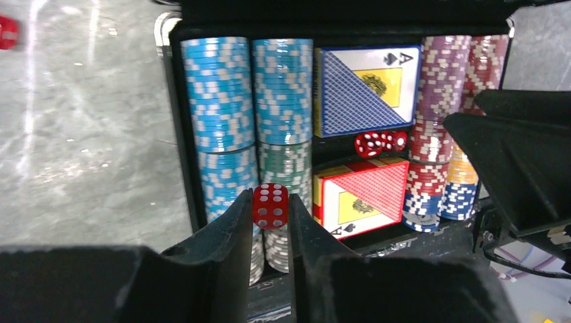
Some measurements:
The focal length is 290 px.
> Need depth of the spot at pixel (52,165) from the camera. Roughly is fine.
Estimated at 19 cm.
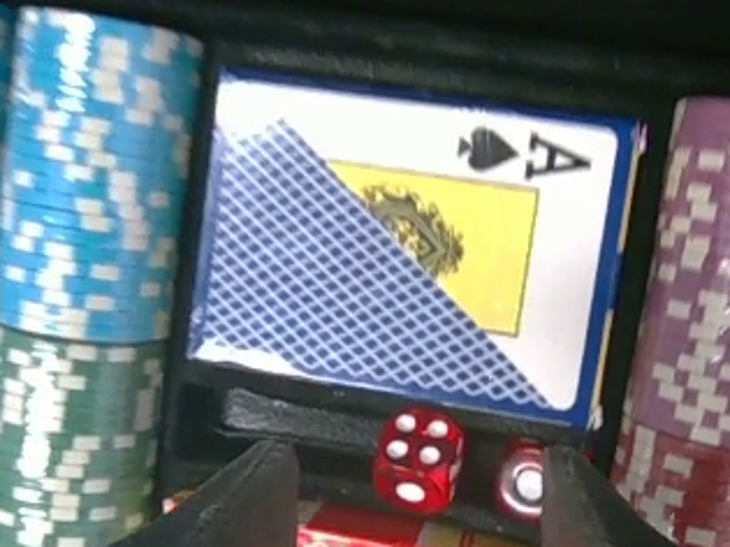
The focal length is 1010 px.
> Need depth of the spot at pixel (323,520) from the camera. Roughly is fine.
Estimated at 23 cm.
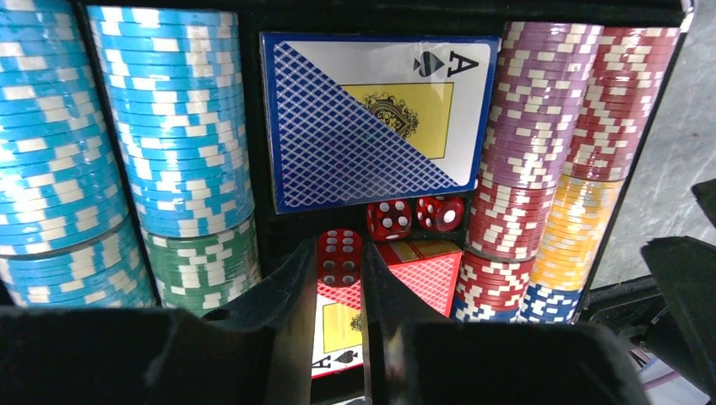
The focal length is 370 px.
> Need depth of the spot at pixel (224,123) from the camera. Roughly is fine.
Estimated at 11 cm.
